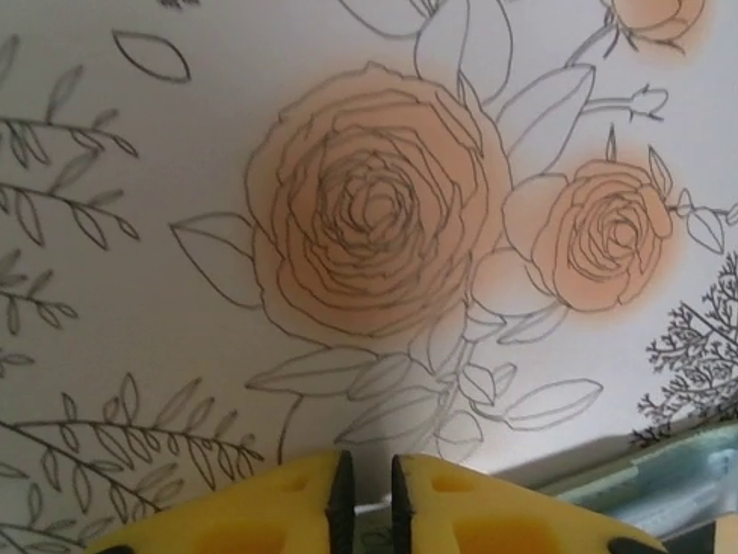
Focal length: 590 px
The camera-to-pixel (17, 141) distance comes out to 6.7 cm.
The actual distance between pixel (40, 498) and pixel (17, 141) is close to 4.7 cm.
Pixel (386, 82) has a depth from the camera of 8.0 cm.
